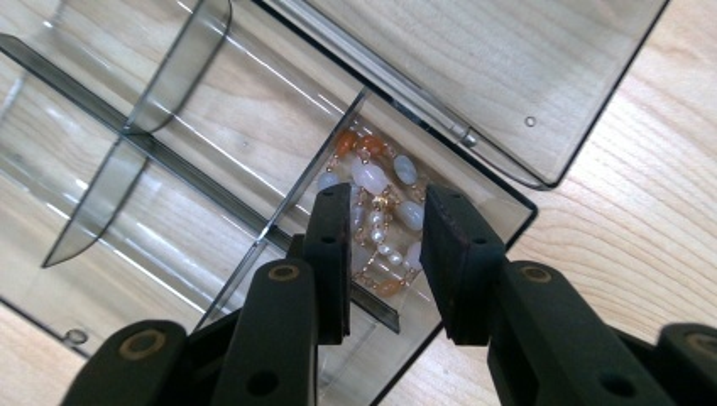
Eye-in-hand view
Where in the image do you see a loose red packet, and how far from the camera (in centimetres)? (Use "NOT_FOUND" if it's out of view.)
NOT_FOUND
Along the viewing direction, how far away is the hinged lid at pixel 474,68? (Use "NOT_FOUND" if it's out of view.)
roughly 14.2 cm
